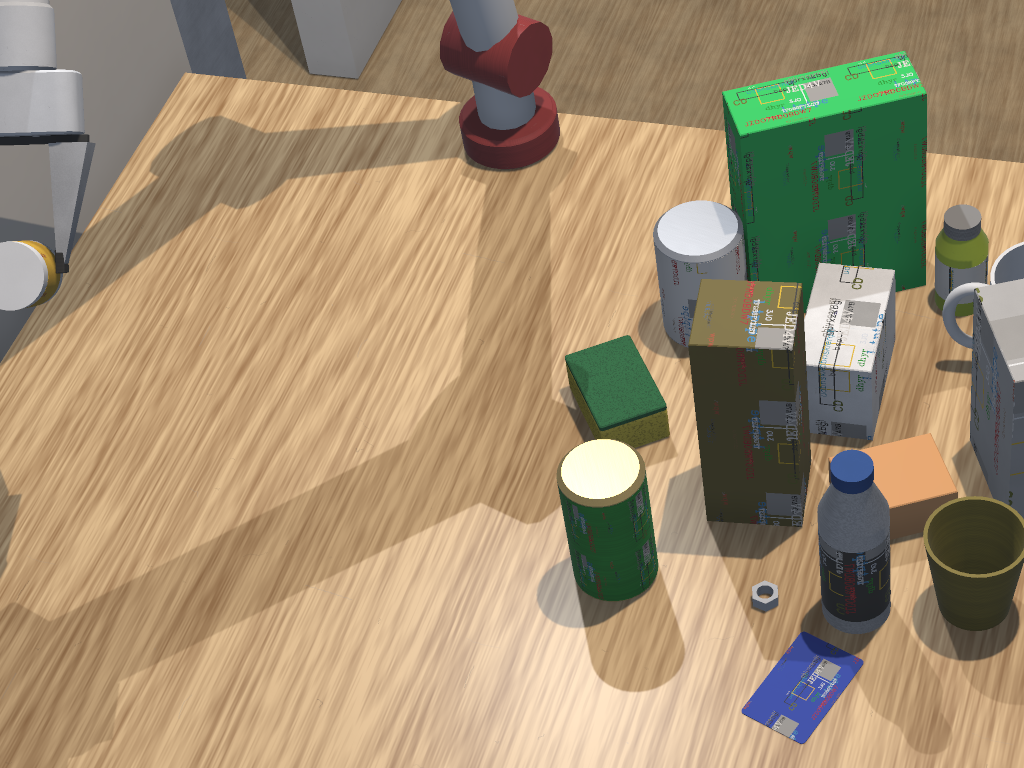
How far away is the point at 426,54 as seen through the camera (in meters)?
3.385

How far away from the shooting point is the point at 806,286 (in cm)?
183.8

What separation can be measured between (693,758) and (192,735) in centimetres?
37.8

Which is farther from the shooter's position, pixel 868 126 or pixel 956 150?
pixel 956 150

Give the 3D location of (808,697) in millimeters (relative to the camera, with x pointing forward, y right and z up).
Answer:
(1594, 216, -229)

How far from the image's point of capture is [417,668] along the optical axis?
1.660m

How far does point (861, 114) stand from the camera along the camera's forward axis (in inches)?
67.51

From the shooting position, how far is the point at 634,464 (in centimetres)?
160.9

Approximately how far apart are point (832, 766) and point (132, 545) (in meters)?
0.601

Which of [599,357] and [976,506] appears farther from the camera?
[599,357]

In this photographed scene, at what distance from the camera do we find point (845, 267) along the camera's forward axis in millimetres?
1777

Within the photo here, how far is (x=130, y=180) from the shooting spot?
82.75 inches

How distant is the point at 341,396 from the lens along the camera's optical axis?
1.867 metres

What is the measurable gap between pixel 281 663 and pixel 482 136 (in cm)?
58.0

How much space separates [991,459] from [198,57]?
173.4 cm

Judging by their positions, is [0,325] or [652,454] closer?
[652,454]

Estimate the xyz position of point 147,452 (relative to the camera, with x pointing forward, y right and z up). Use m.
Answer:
(1.852, -0.309, -0.058)
